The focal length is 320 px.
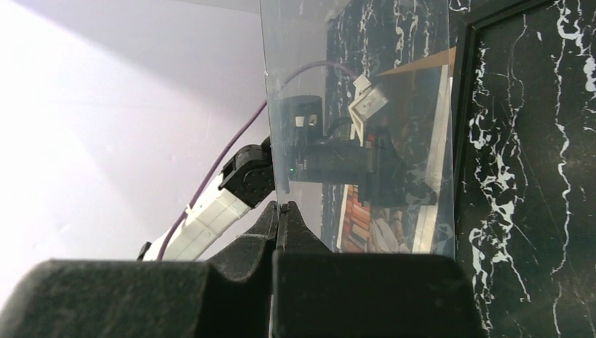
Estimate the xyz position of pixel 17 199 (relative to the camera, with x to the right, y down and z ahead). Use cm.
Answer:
(-68.8, 7.4, 76.2)

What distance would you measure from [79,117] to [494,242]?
916 millimetres

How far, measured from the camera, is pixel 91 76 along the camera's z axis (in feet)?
2.624

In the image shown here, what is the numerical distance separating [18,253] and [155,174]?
36.8 centimetres

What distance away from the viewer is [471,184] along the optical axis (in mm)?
374

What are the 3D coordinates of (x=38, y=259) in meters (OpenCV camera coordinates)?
(-0.644, 0.225, 0.770)

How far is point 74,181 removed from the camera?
79.0 cm

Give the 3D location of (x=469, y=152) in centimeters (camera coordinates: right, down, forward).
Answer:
(20.8, -2.0, 38.0)

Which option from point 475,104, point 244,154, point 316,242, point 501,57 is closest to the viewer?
point 316,242

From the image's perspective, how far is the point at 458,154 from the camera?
1.290 ft

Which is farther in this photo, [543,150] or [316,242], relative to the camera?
[543,150]

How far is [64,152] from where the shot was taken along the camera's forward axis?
0.785m

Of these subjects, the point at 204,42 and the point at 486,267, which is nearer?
the point at 486,267

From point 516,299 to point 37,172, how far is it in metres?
0.987

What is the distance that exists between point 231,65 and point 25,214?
0.640 metres

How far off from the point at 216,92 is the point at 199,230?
0.529m

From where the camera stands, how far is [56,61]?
0.782 m

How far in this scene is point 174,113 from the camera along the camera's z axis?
2.773 ft

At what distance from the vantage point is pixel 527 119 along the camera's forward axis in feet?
1.014

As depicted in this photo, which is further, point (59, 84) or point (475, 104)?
point (59, 84)

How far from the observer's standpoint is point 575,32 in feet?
0.889

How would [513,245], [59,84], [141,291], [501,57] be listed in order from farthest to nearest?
1. [59,84]
2. [501,57]
3. [513,245]
4. [141,291]

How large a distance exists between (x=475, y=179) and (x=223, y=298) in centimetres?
39.4
